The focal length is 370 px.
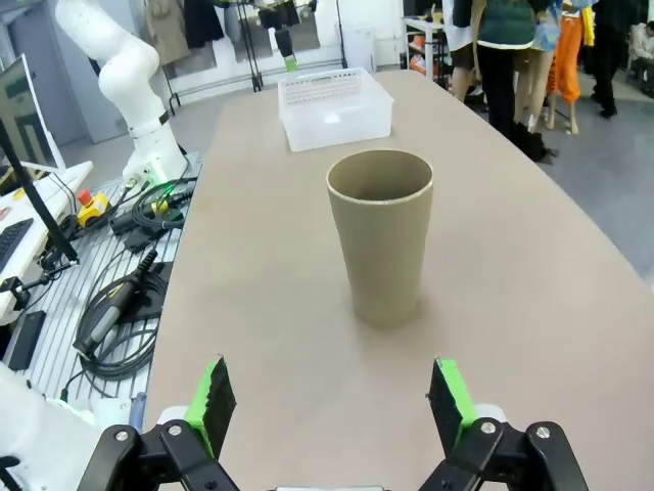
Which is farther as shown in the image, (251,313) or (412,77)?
(412,77)

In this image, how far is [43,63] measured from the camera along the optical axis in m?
3.156

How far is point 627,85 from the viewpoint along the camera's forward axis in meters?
3.476

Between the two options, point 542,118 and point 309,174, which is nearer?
point 309,174

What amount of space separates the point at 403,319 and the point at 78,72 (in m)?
4.573

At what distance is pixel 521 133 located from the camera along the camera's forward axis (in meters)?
2.132

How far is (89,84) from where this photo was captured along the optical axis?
3275 mm

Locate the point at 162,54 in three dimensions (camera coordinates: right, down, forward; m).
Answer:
(-1.756, -2.154, 3.259)

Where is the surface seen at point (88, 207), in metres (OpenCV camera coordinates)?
(-0.635, -0.134, 0.834)

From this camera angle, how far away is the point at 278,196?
0.574 metres

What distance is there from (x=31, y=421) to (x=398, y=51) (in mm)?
4583

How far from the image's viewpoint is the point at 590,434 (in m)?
0.243

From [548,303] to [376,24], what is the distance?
13.954ft

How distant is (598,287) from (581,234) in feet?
0.322

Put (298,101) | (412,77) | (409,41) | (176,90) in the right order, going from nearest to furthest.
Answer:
(298,101) < (412,77) < (409,41) < (176,90)

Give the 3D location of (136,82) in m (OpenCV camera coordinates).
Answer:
(-0.456, -0.416, 0.731)

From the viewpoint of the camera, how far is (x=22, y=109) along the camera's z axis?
71.7cm

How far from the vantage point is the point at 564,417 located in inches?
10.30

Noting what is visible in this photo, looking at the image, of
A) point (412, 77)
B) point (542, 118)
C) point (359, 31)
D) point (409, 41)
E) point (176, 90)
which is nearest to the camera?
point (412, 77)

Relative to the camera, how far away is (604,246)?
1.317 ft

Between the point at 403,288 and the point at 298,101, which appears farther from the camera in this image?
the point at 298,101

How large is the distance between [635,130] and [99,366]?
13.349 feet

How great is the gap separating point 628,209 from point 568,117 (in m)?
1.118
